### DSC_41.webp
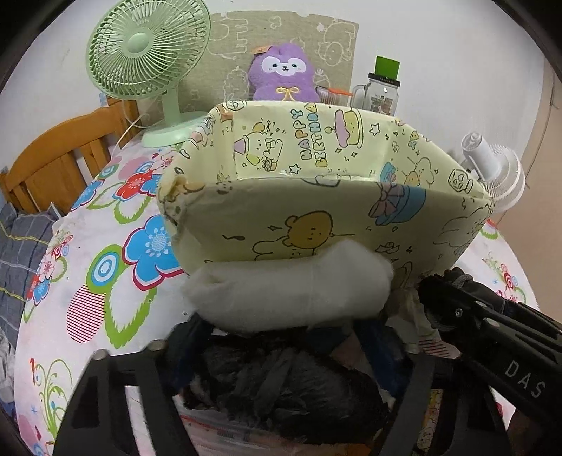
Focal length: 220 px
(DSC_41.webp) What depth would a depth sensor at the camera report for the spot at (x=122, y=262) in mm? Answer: 166
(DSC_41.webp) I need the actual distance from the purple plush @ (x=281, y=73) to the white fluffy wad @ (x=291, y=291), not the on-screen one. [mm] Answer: 433
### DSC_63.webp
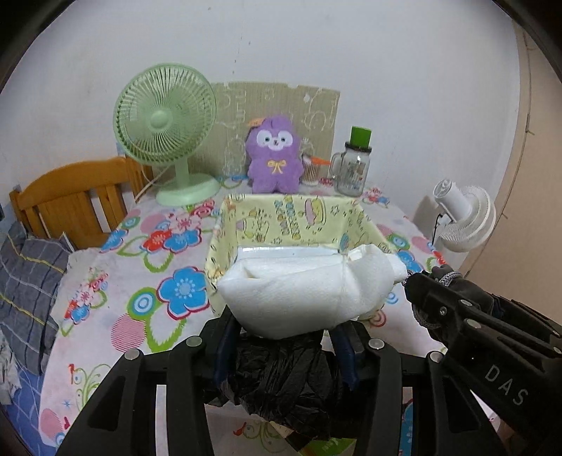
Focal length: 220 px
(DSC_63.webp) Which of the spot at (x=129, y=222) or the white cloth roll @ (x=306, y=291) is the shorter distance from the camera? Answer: white cloth roll @ (x=306, y=291)
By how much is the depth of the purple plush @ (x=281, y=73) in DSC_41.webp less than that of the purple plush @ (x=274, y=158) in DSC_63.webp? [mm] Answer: 165
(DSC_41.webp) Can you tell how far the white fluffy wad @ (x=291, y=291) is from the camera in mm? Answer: 82
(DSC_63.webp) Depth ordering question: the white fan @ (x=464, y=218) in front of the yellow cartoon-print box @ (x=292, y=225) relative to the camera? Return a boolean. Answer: False
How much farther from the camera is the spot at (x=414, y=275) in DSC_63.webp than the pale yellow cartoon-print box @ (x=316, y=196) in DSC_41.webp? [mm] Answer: 40
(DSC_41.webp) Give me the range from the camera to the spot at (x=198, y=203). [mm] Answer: 69
